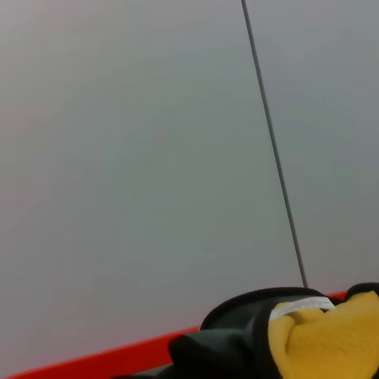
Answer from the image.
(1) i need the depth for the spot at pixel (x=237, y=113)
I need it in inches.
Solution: 21.2 inches or so.
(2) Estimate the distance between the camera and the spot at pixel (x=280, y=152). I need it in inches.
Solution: The spot at pixel (x=280, y=152) sits about 21.4 inches away.
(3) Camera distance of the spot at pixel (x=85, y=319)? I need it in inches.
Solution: That's 18.8 inches.
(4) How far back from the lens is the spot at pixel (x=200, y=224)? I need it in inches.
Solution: About 20.2 inches from the camera.
